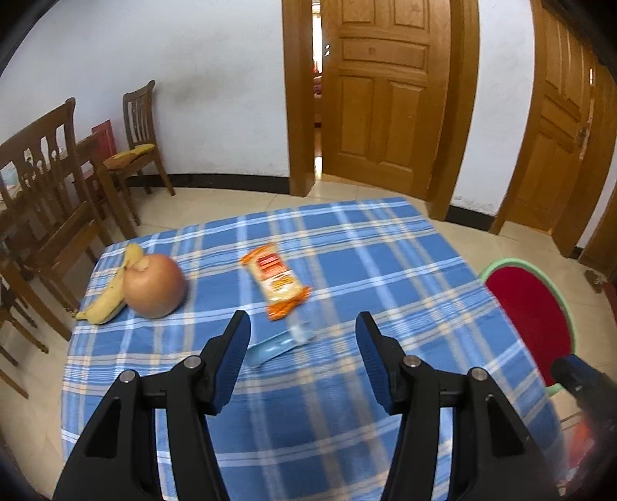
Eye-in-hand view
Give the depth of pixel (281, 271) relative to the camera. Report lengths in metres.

0.252 metres

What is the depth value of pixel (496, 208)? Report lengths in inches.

42.9 inches

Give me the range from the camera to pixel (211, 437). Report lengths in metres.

0.141 metres

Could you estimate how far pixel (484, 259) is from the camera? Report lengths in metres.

1.039 metres

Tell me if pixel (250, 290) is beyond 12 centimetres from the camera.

Yep

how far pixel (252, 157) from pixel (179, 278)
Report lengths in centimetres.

132.9 centimetres

